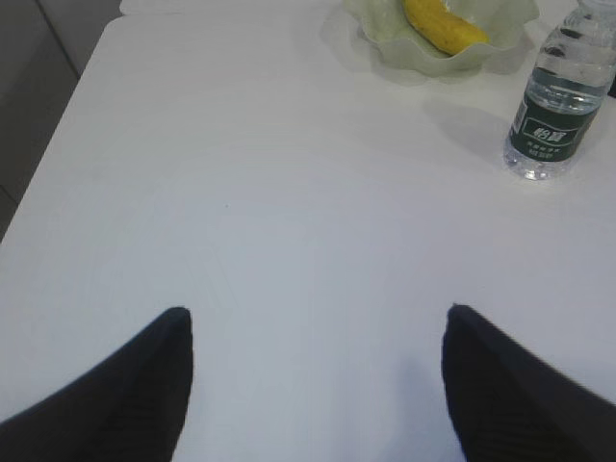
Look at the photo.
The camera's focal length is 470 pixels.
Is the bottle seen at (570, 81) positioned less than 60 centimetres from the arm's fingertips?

yep

